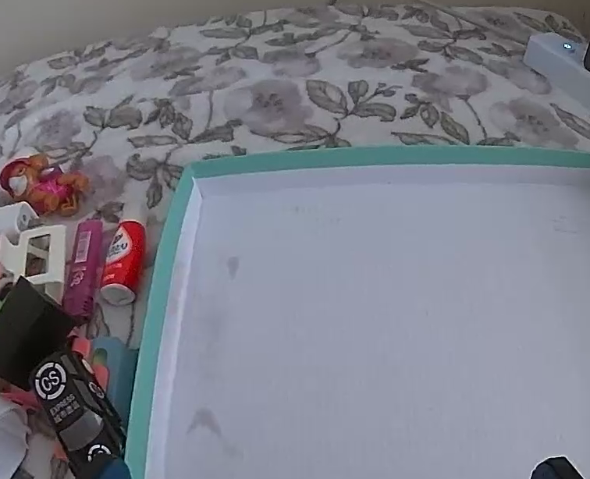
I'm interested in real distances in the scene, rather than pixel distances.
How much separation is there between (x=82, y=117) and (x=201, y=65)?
0.126 m

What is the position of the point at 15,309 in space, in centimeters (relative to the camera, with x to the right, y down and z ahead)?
(-15.7, 3.3, 23.4)

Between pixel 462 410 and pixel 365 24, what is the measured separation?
0.413 m

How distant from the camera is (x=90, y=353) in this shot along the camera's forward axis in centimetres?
24.1

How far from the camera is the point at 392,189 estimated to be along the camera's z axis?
1.021 ft

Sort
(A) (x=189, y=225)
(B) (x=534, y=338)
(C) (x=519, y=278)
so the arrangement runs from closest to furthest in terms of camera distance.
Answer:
(B) (x=534, y=338), (C) (x=519, y=278), (A) (x=189, y=225)

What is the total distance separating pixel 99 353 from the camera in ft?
0.791

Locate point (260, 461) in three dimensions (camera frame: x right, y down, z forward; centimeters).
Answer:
(-1.8, 10.4, 20.9)

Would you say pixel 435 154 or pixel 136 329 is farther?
pixel 435 154

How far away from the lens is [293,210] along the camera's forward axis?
0.309m

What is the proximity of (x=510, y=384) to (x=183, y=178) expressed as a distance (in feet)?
0.744

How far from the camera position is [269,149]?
1.159 feet

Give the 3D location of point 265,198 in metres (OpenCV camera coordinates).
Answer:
(-0.019, -0.027, 0.318)

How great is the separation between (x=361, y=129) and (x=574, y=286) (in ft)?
0.633

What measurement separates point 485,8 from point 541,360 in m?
0.451

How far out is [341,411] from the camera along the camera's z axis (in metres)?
0.221

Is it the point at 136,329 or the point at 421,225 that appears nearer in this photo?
the point at 136,329

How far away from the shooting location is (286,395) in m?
0.230

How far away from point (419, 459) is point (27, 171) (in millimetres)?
347

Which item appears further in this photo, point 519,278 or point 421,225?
point 421,225

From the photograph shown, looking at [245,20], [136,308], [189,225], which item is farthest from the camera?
[245,20]

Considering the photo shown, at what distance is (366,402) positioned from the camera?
22.2 cm

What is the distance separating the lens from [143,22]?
55.7cm
